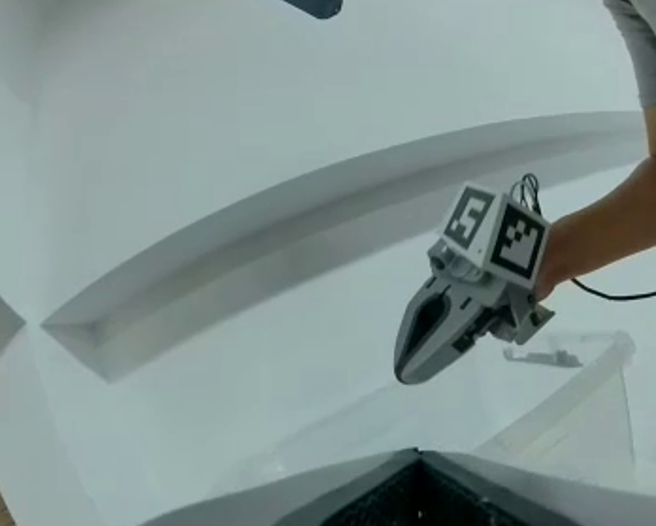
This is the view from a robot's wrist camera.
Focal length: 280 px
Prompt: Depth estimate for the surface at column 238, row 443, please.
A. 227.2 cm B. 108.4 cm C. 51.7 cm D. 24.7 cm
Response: C.

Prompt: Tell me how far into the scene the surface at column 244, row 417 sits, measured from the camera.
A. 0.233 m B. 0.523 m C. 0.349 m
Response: B.

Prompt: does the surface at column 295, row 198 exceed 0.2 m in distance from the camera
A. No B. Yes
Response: B.

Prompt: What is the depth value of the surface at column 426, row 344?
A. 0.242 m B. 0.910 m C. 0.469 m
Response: A.

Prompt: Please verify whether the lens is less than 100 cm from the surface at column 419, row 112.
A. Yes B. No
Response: A.

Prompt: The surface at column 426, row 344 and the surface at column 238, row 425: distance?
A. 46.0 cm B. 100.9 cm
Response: A.

